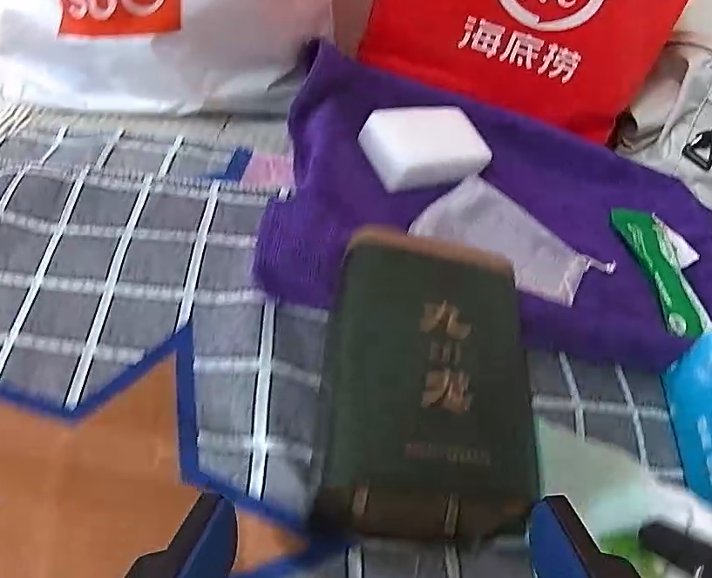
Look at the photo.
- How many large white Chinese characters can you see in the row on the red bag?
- There are three large white Chinese characters on the red bag.
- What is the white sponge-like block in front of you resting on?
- The white block is resting on the purple towel.
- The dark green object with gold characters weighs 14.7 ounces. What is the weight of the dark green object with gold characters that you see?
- The dark green object weighs 14.7 ounces.
- In this picture, how far from the camera is point (439, 290)? Tell me briefly.
- The depth is 22.0 cm.
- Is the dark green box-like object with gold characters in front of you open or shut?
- The dark green object is shut.
- In this picture, how far from the camera is the orange star at pixel (79, 493)? Tell me briefly.
- Its depth is about 18.6 cm.
